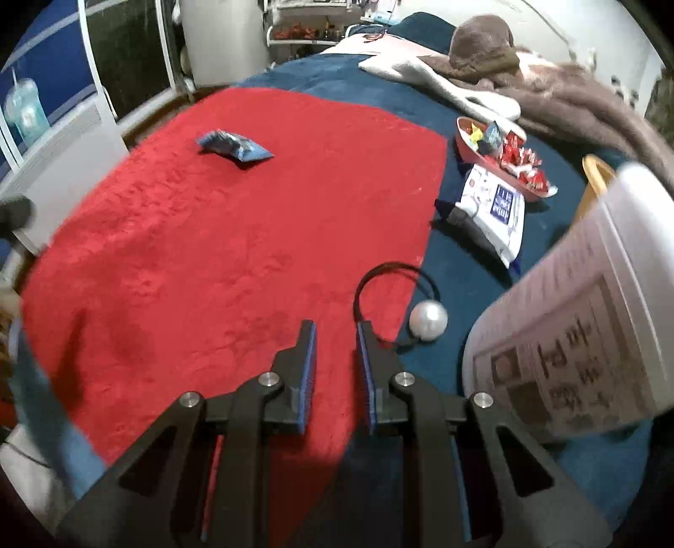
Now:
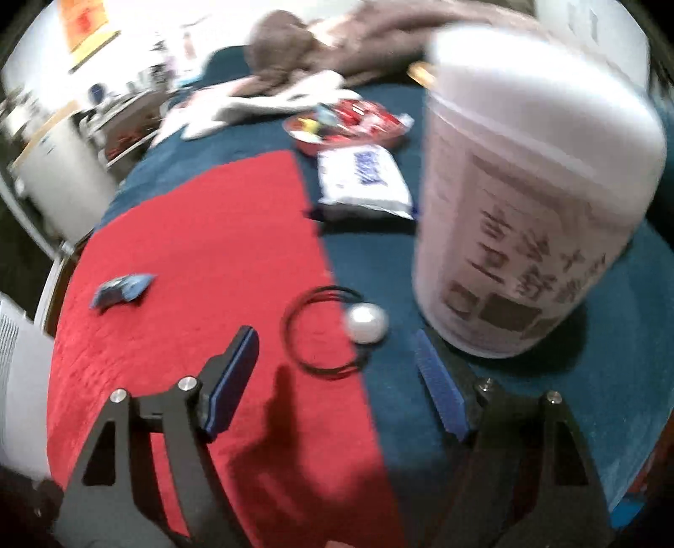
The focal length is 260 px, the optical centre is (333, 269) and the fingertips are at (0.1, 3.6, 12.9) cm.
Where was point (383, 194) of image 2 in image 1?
[502, 235]
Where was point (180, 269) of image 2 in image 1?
[300, 165]
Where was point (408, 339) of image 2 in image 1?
[444, 359]
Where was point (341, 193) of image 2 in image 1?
[472, 207]
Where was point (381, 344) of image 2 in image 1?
[426, 345]
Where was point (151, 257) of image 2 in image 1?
[278, 139]
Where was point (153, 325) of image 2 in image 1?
[247, 193]
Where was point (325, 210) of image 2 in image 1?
[453, 211]
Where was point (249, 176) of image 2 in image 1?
[403, 135]
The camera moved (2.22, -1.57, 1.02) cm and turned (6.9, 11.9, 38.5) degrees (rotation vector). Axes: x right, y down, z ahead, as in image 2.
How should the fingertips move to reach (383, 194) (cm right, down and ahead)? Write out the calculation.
In image 1: (502, 235)
Lens distortion: too large to triangulate
Depth ≈ 20.4 cm
Right of the camera ≈ 4.2 cm
Down from the camera ≈ -6.1 cm
From the fingertips = (right, down, depth) - fingertips = (4.2, -6.1, 20.4) - (0.1, 3.6, 12.9) = (4.1, -9.7, 7.5) cm
Between the fingers? no
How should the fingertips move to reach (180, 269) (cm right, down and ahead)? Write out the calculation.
In image 1: (300, 165)
Lens distortion: too large to triangulate
Depth ≈ 21.0 cm
Right of the camera ≈ -14.2 cm
Down from the camera ≈ 0.0 cm
From the fingertips = (right, down, depth) - fingertips = (-14.2, 0.0, 21.0) - (0.1, 3.6, 12.9) = (-14.3, -3.6, 8.1) cm
Between the fingers? no
